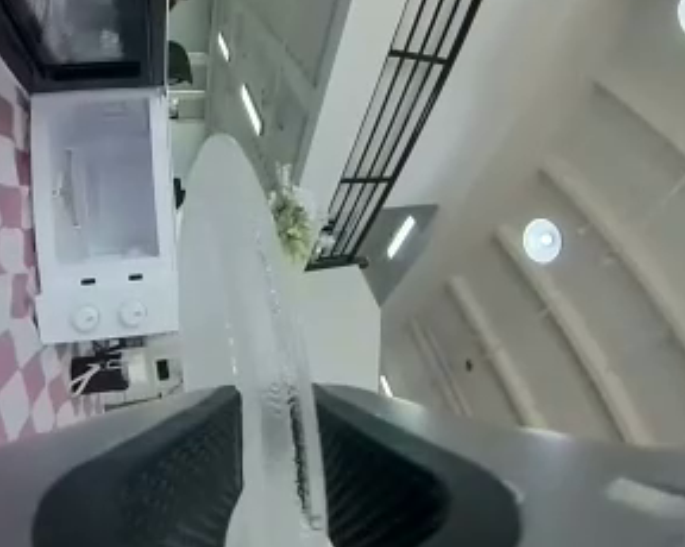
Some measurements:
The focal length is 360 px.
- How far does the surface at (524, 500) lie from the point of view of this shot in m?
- 0.06 m
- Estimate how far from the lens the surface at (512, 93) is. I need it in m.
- 3.24 m
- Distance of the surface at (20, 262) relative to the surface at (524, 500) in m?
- 0.62 m
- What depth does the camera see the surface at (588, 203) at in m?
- 3.61 m
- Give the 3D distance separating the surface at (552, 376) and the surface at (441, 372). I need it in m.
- 1.83 m
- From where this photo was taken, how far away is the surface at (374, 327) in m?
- 3.96 m
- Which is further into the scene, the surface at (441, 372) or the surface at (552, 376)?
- the surface at (441, 372)
